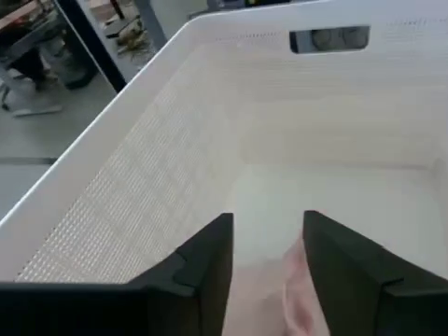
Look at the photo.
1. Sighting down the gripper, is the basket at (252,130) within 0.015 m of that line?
no
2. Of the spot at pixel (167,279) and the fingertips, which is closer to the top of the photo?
the fingertips
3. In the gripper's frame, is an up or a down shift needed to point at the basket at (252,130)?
down
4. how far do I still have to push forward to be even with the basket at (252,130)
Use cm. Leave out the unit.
31.5
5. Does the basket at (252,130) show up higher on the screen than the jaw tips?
yes
